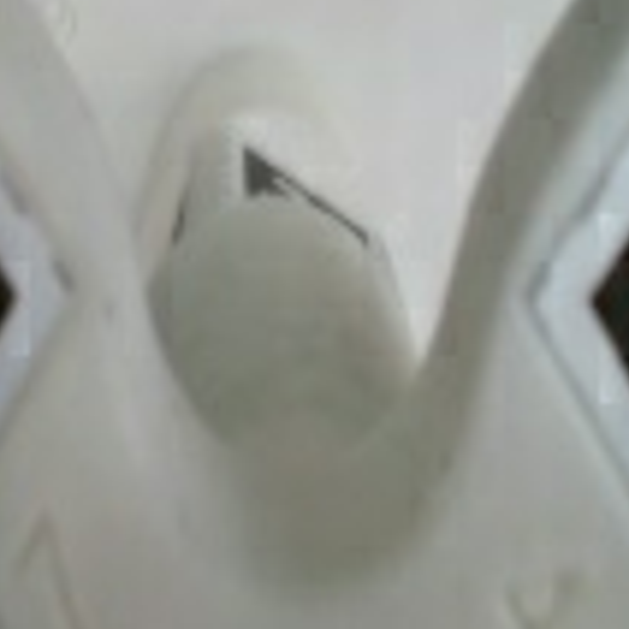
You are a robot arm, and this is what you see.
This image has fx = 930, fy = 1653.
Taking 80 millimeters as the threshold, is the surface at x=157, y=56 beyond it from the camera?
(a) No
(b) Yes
(b) Yes
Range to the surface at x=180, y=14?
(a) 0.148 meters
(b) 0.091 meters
(a) 0.148 meters
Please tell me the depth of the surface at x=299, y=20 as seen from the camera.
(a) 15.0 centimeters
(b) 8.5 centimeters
(a) 15.0 centimeters
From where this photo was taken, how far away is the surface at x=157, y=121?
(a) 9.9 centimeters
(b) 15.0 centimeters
(b) 15.0 centimeters
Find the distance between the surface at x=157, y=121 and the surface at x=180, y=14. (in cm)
1.0 centimeters
